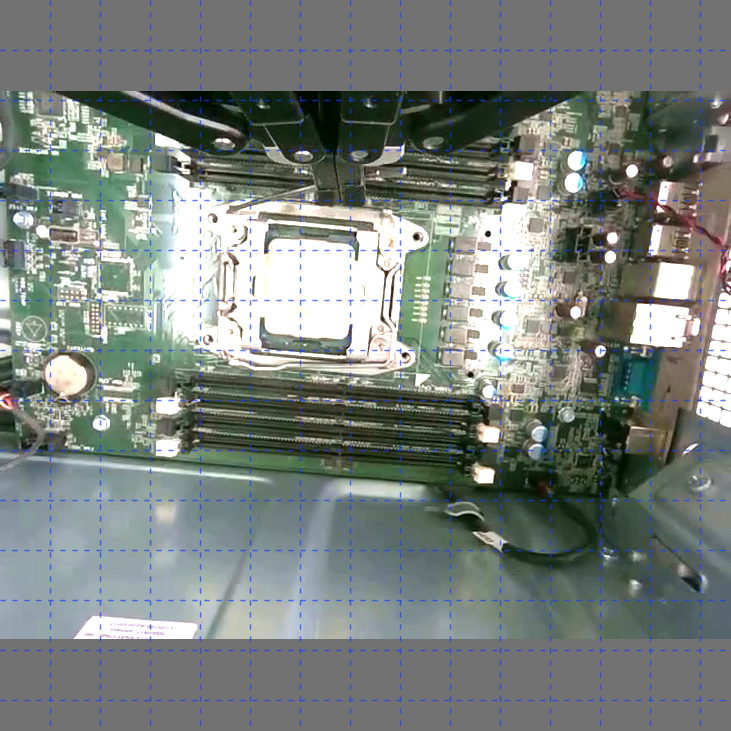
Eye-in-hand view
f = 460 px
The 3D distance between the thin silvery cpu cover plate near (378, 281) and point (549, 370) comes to 0.093 m.
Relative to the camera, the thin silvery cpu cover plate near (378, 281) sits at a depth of 0.205 m.
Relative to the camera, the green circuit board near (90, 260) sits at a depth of 0.210 m.
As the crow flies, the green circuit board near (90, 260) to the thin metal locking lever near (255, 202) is 0.083 m.
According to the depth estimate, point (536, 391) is 0.219 m from the camera.
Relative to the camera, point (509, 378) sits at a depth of 0.218 m.
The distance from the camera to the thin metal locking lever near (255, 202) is 0.204 m.
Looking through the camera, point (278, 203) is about 0.203 m away.
